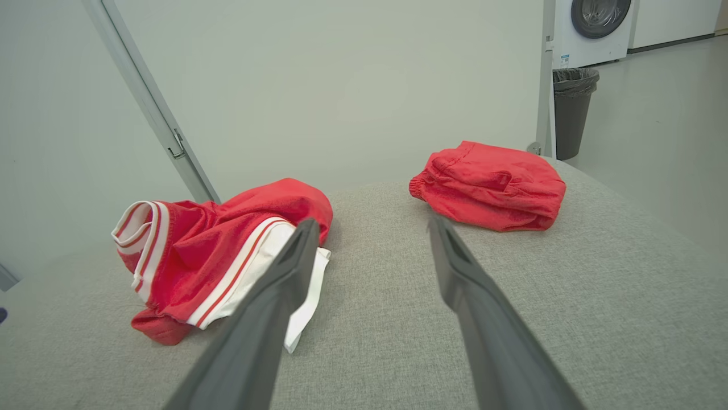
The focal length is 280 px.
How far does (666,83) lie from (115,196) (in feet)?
8.986

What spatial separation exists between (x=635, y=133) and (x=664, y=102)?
1.543 feet

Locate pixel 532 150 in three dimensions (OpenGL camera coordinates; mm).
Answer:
(455, 150, -752)

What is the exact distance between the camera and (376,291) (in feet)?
0.848

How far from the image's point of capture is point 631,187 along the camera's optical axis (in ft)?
2.960

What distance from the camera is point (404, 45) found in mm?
632

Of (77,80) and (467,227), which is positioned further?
(77,80)

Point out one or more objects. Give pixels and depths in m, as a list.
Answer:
- garment (215, 256): 0.264 m
- bin (573, 111): 0.982 m

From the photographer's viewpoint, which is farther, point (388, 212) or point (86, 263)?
point (86, 263)

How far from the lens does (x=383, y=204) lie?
0.394 m

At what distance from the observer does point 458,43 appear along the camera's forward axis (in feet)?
2.065

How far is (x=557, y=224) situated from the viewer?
0.947 ft

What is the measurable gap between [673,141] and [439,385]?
60.79 inches

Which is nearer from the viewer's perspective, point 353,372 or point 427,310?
point 353,372

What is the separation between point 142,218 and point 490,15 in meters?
0.732

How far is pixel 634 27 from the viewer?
6.405 feet

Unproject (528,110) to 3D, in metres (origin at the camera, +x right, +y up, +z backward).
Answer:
(0.417, 0.242, -0.703)

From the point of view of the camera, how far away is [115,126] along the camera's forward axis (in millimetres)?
706
